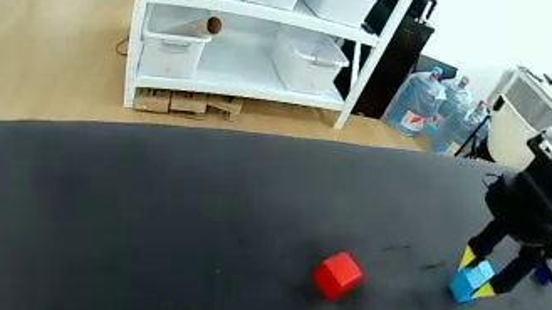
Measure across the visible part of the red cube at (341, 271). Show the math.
Actual span ~ 3.9 cm
Opposite edges: (320, 286), (355, 263)
Apparent span = sqrt((355 - 320)**2 + (286 - 263)**2) = 42 px
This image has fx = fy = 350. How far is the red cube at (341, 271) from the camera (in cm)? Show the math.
Depth = focal length * actual span / apparent span = 350 * 3.9 / 42 = 32.5 cm
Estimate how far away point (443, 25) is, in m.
2.153
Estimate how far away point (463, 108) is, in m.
1.998
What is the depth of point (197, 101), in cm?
154.6
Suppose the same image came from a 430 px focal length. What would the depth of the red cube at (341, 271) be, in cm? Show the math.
Depth = focal length * actual span / apparent span = 430 * 3.9 / 42 = 39.9 cm
